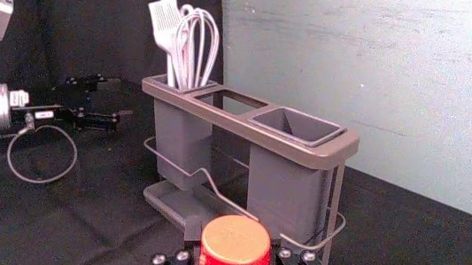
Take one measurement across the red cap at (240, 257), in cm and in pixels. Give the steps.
Physical size ≈ 2.6 cm
Opposite edges: (199, 257), (270, 257)
Size in pixels = 270 − 199 = 71 px
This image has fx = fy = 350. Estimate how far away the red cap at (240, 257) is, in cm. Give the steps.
Distance = focal length × physical size / size in pixels = 350 × 2.6 / 71 = 12.8 cm
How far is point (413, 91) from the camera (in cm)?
71.1
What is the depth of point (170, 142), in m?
0.40
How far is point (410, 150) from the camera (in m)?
0.74
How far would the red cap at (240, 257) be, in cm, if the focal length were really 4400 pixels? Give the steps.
Distance = focal length × physical size / size in pixels = 4400 × 2.6 / 71 = 161.1 cm
